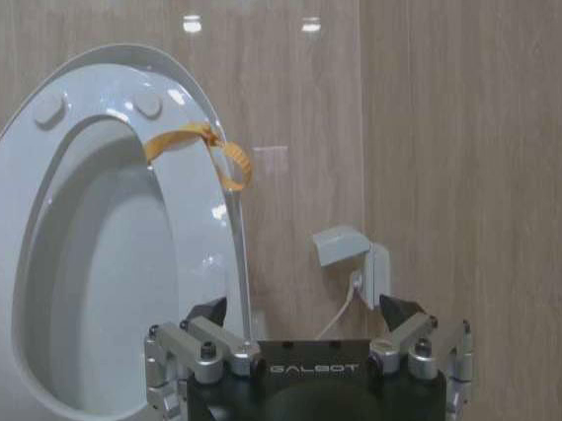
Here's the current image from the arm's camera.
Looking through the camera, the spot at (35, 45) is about 72.1 cm away.
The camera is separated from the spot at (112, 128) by 46.0 cm.
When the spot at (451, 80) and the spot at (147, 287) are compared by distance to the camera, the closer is the spot at (451, 80).
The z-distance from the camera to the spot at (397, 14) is 58.6 cm.
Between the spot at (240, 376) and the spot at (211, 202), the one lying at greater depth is the spot at (211, 202).
